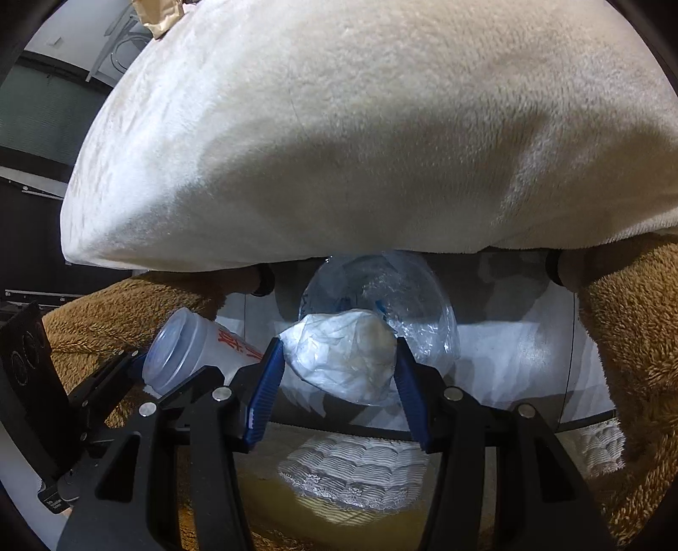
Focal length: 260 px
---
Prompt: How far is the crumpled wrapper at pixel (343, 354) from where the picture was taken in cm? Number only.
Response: 9.3

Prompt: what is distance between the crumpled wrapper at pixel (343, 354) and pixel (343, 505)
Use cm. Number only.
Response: 28.8

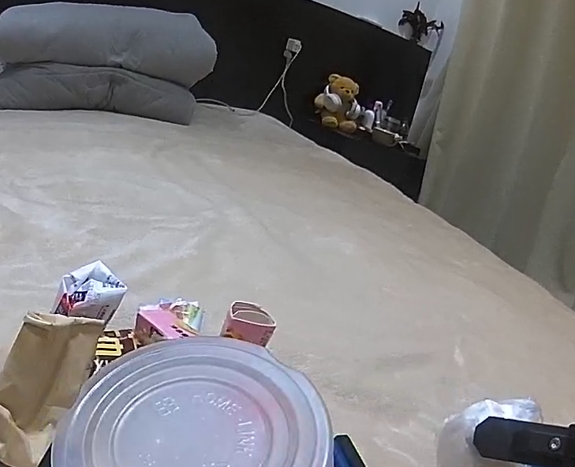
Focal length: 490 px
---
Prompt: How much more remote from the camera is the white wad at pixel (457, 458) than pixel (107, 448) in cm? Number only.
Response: 12.5

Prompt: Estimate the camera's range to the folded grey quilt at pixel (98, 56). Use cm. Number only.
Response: 128.7

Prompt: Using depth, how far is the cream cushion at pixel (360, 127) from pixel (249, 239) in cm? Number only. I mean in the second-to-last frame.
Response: 12.9

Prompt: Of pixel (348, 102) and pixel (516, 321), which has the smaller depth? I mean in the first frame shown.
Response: pixel (348, 102)

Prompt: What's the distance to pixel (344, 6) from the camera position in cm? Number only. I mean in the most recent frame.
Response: 215.2

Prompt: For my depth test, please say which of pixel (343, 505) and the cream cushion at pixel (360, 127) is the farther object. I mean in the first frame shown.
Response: pixel (343, 505)

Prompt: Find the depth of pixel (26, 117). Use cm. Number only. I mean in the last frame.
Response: 107.4

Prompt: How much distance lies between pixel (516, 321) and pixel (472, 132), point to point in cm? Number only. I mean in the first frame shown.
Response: 45.9

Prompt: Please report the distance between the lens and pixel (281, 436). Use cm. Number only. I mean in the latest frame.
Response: 8.9

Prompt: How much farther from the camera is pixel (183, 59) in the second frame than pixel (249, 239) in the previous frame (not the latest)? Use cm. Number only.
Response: 123.7

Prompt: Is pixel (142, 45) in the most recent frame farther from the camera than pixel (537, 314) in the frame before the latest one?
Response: Yes

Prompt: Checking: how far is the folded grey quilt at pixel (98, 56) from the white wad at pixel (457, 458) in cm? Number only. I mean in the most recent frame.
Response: 139.5

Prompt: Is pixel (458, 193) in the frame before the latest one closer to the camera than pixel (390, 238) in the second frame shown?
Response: Yes

